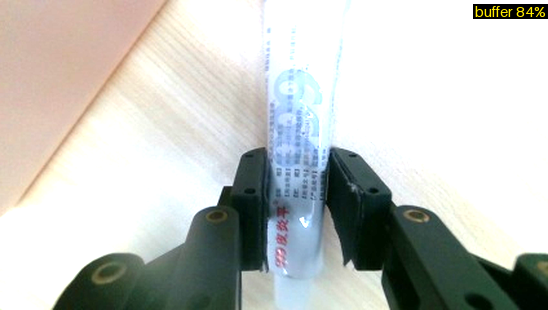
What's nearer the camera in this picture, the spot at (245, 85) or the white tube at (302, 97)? the white tube at (302, 97)
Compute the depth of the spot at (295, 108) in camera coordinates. approx. 8.2 centimetres
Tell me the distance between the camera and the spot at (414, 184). approx. 10.6 centimetres
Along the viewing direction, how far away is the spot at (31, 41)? approx. 8.7 centimetres
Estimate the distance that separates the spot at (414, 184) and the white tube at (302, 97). approx. 5.9 centimetres
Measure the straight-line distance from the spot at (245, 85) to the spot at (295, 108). approx. 2.8 centimetres
